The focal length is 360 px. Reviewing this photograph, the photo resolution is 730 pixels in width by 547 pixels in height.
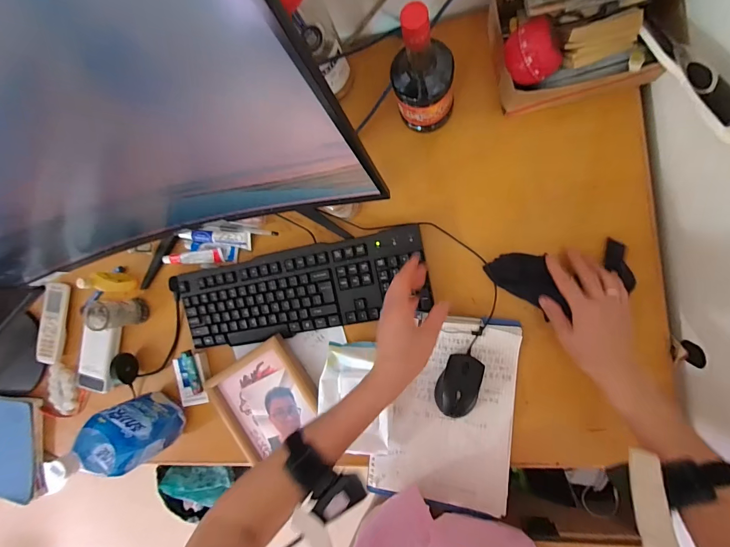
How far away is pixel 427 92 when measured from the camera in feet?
1.603

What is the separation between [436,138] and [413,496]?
557 millimetres

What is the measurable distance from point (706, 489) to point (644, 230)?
1.105 ft

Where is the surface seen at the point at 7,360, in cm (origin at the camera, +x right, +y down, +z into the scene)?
(-80.5, 19.7, 80.4)

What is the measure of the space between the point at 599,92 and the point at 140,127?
110.1 cm

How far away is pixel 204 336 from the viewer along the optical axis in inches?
25.93

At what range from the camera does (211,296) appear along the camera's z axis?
0.643 meters

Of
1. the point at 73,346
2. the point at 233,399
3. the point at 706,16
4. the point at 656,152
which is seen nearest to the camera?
the point at 706,16

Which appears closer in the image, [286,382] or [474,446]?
[474,446]

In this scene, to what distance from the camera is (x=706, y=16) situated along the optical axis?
410mm

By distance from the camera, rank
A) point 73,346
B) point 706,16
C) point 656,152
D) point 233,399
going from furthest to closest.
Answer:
point 73,346 > point 233,399 > point 656,152 > point 706,16

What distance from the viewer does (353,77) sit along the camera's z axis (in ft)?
1.971

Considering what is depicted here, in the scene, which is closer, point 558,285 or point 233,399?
point 558,285

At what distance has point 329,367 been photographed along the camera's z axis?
0.575 m

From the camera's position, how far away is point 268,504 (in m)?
0.358

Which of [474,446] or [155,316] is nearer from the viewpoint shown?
[474,446]

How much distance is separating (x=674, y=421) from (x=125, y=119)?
4.214 ft

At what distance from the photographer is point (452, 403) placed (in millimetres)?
543

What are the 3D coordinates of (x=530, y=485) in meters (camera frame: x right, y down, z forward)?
(0.333, 0.428, 0.719)

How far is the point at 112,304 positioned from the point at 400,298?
55.0 centimetres

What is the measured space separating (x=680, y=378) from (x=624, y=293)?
197 mm

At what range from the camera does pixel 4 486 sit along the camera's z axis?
758 millimetres

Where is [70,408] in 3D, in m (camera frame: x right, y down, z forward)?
(-0.621, 0.285, 0.754)
